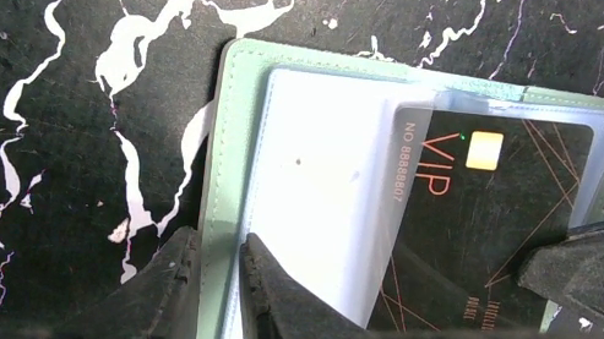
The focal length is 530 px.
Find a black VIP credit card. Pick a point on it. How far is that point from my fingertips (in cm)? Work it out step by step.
Where the fingertips would meet: pixel (217, 243), depth ≈ 14.9 cm
Black VIP credit card: pixel (489, 196), depth ≈ 15.7 cm
Forward = object depth - fingertip depth = 15.7 - 14.9 = 0.8 cm
Right of the fingertips ≈ 8.1 cm
Down from the fingertips ≈ -1.3 cm
Total distance = √(forward² + right² + down²) = √(0.8² + 8.1² + (-1.3)²) = 8.2 cm
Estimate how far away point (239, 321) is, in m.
0.170
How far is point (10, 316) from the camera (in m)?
0.149
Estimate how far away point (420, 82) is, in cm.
16.0
